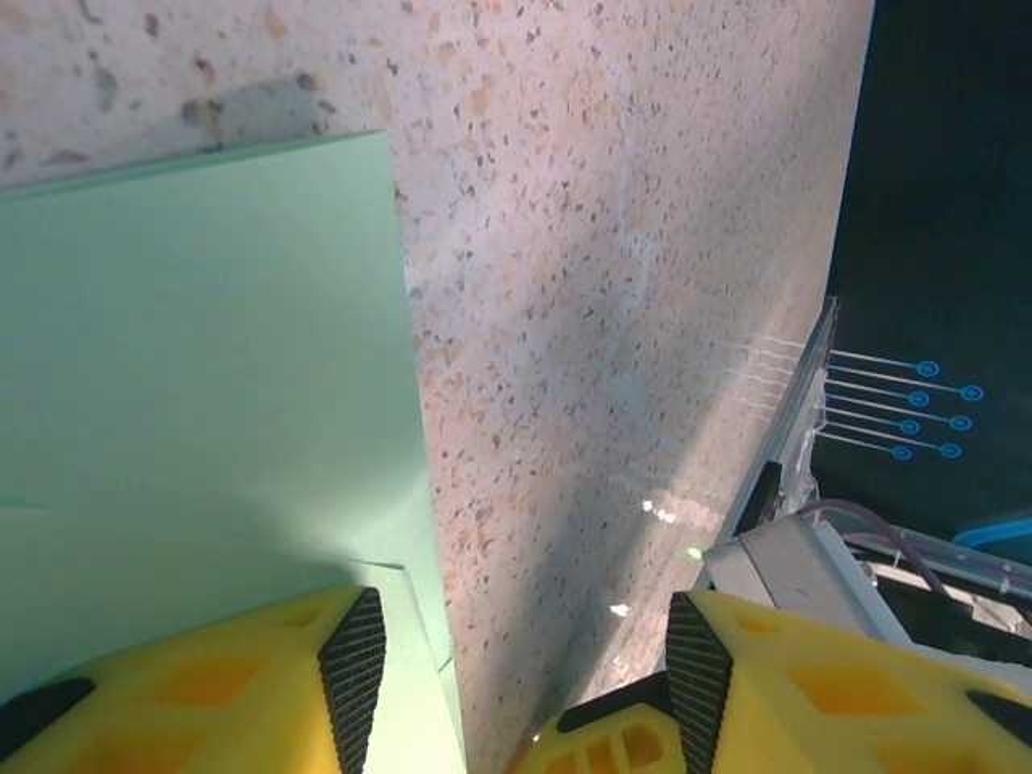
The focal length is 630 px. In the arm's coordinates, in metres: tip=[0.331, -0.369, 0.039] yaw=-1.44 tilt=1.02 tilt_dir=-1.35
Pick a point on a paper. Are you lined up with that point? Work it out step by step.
Paper: pixel (194, 371)
Going straight down, the gripper lands at: (396, 558)
Error right in the picture ≈ -0.028 m
Error up in the picture ≈ 0.044 m
Picture right, in the arm's axes = (cos(yaw), sin(yaw)) = (cos(-1.44), sin(-1.44)) = (0.130, -0.991)
Picture up, in the arm's axes = (-sin(yaw), cos(yaw)) = (0.991, 0.130)
Move = error right × picture right + error up × picture up = -0.028 × (0.130, -0.991) + 0.044 × (0.991, 0.130) = (0.040, 0.033) m
New position = tip + move = (0.331, -0.369) + (0.040, 0.033) = (0.371, -0.336) m
Distance to move = √(0.040² + 0.033²) = 0.052 m
Lined up (within 0.02 m)? 0.052 ≥ 0.02, so no
